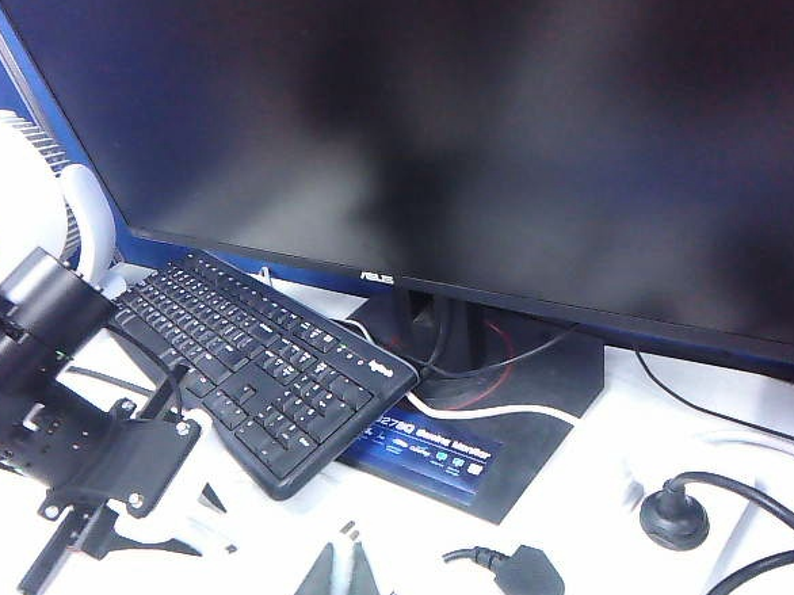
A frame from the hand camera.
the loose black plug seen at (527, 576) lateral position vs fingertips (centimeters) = right: 7.7
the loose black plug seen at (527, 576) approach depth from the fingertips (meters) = 0.156
